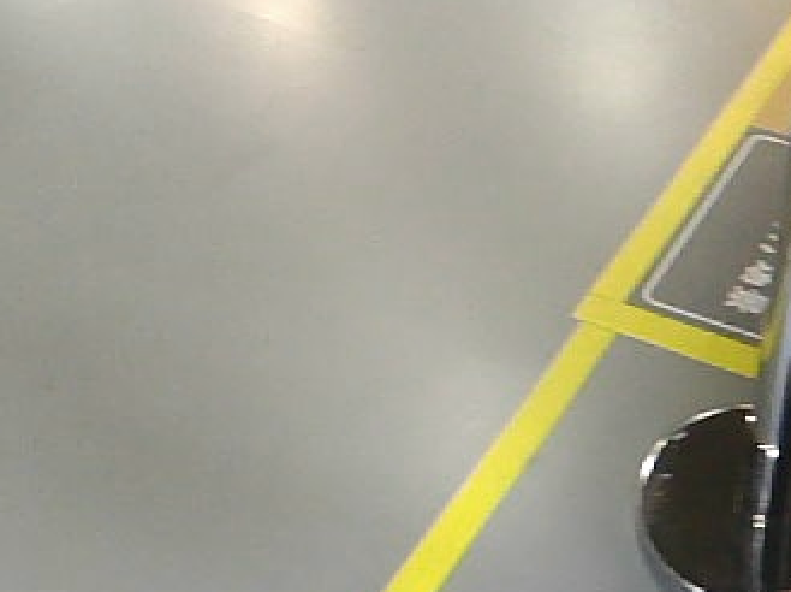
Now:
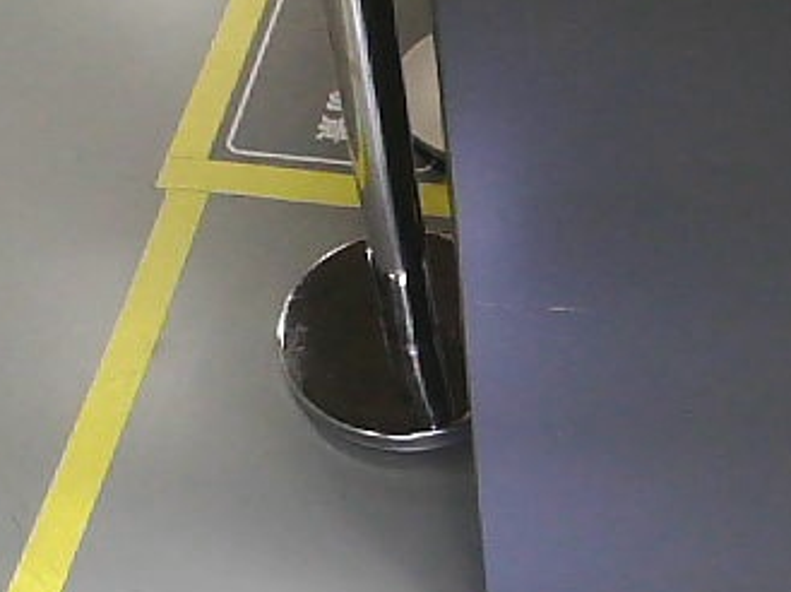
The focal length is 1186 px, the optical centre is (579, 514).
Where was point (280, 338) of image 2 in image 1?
[642, 479]
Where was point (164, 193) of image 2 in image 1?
[578, 324]
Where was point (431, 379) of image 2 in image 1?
[770, 554]
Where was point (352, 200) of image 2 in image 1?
[748, 370]
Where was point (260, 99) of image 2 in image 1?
[685, 260]
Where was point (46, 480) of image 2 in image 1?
[407, 552]
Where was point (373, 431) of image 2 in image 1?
[702, 590]
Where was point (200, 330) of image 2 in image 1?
[573, 454]
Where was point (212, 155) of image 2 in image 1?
[628, 300]
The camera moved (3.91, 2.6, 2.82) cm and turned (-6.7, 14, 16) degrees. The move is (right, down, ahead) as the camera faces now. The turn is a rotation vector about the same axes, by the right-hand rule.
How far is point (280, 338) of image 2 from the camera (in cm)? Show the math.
Match in image 1: (642, 479)
Lens distortion: small
With the camera's turn undone = (642, 479) rotated by (6.7, -14, -16) degrees = (320, 363)
Parallax in x = 320 − 280 = 40 px
Pixels from centre = 320 − 579 = -259 px
Depth = (focal length × move right − pixels from centre × move ahead) / parallax = (1186 × 3.91 − (-259) × 2.82) / 40 = (4637.26 − (-730.38)) / 40 = 5367.64 / 40 = 134.2 cm
